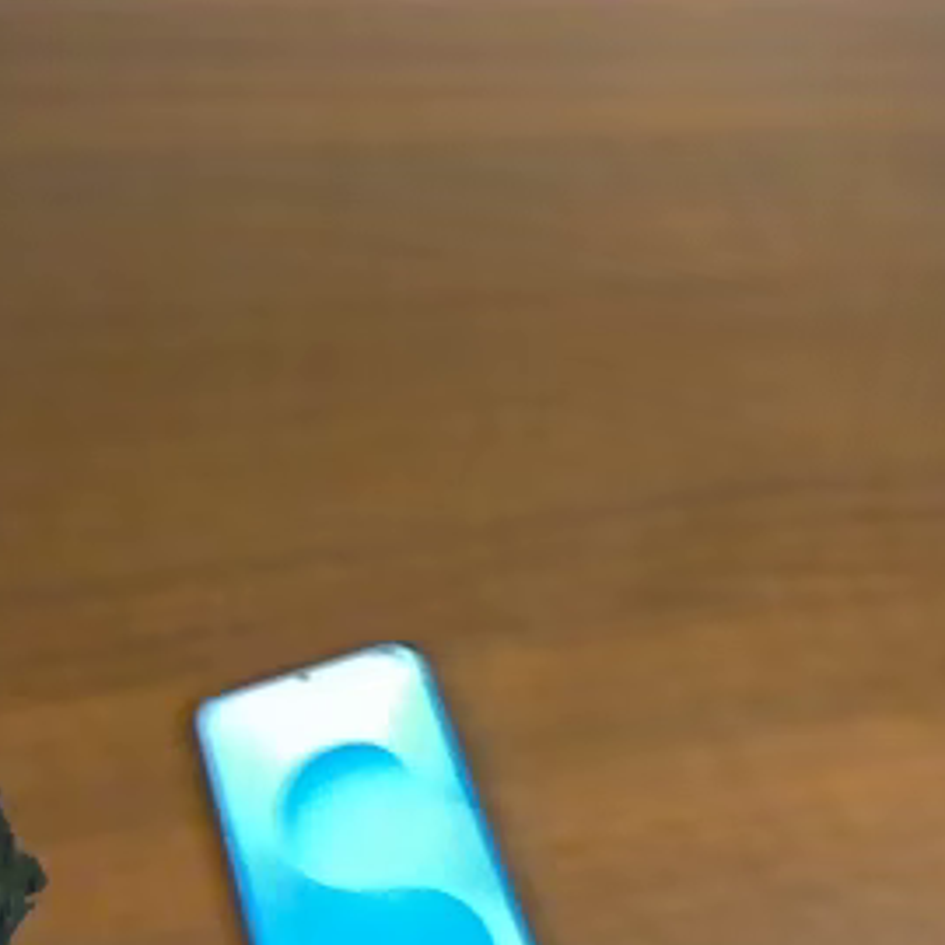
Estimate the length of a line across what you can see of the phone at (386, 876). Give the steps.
Real span ≈ 7.3 cm
Edge pixels: (246, 922), (490, 844)
Span in the image = √((490 - 246)² + (922 - 844)²) = 256 px
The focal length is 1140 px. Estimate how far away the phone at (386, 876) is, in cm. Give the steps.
Distance from the camera = focal length · real span / span in the image = 1140 · 7.3 / 256 = 32.5 cm
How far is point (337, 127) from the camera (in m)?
0.56
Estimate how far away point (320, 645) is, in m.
0.39
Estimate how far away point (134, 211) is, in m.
0.50
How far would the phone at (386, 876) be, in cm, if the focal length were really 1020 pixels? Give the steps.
Distance from the camera = focal length · real span / span in the image = 1020 · 7.3 / 256 = 29.1 cm
